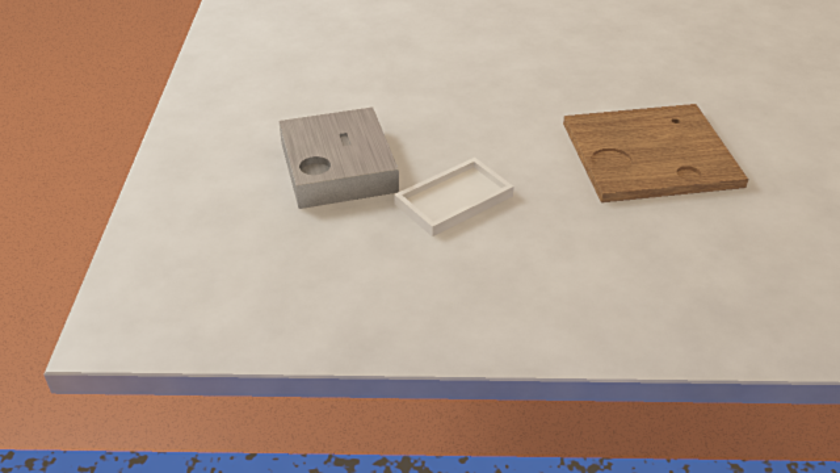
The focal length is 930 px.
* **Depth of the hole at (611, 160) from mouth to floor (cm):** 0.4
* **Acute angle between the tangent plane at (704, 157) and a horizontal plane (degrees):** 0
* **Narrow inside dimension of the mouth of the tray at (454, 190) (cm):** 5.5
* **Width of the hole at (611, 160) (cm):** 4.6
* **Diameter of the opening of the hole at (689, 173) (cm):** 2.7
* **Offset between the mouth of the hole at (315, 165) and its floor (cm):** 0.9
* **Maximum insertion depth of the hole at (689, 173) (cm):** 0.5
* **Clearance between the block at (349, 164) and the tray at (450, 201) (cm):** 1.4
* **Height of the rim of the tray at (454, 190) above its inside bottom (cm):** 0.8
